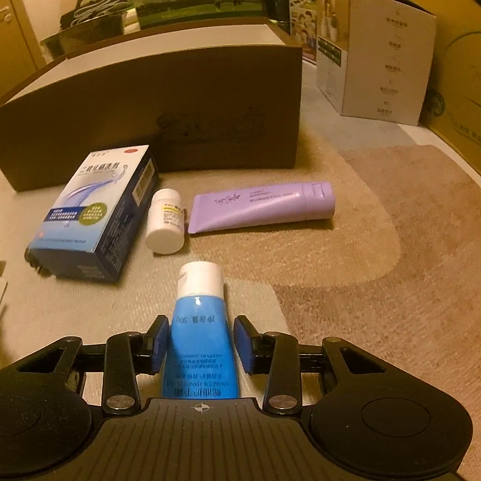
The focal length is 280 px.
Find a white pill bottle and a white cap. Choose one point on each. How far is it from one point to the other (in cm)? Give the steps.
White pill bottle: at (166, 222), depth ≈ 18.6 cm
White cap: at (201, 280), depth ≈ 14.3 cm
Offset across the image ≈ 4.2 cm
Depth offset = 18.6 - 14.3 = 4.3 cm
Total distance = √(offset across the image² + depth offset²) = √(4.2² + 4.3²) = 6.0 cm
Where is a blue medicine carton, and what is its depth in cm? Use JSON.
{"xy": [98, 214], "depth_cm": 18.1}
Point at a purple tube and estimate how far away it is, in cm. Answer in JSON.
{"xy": [261, 205], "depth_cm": 19.3}
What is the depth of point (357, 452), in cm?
3.7
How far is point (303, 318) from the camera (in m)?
0.160
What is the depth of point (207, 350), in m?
0.121
